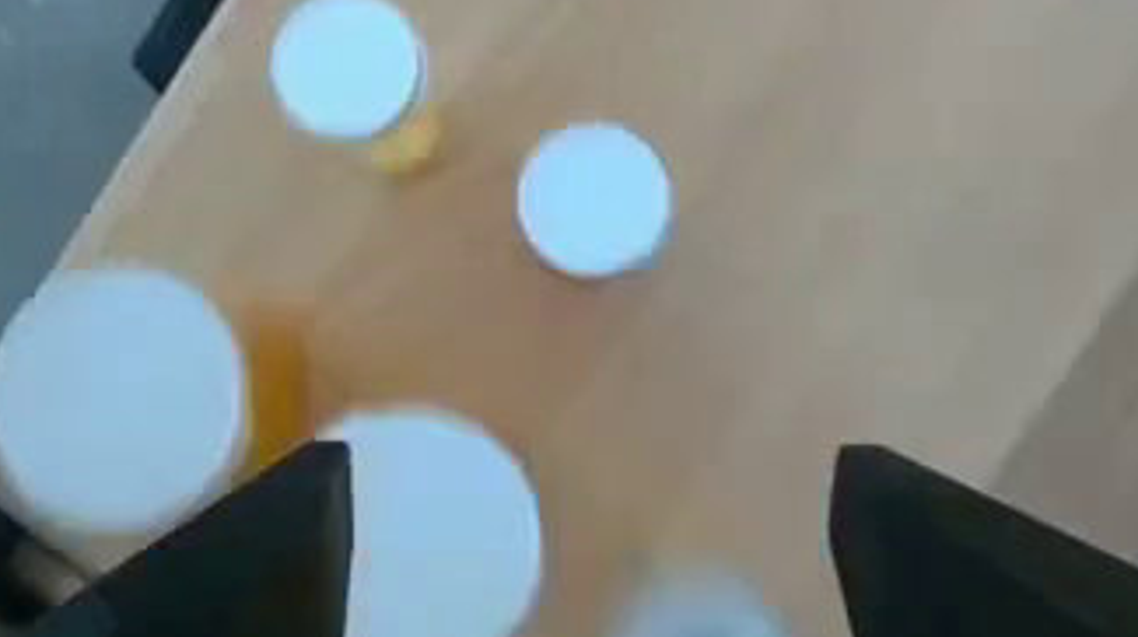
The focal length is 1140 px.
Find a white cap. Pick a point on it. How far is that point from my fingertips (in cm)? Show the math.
Where the fingertips would meet: at (598, 492), depth ≈ 11.0 cm
White cap: at (113, 376), depth ≈ 19.3 cm
Ahead = object depth - fingertip depth = 19.3 - 11.0 = 8.3 cm
Right of the fingertips ≈ -7.5 cm
Down from the fingertips ≈ -0.5 cm
Distance = √(ahead² + right² + down²) = √(8.3² + (-7.5)² + (-0.5)²) = 11.2 cm
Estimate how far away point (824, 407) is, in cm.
25.2
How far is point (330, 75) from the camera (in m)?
0.198
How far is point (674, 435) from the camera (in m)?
0.253
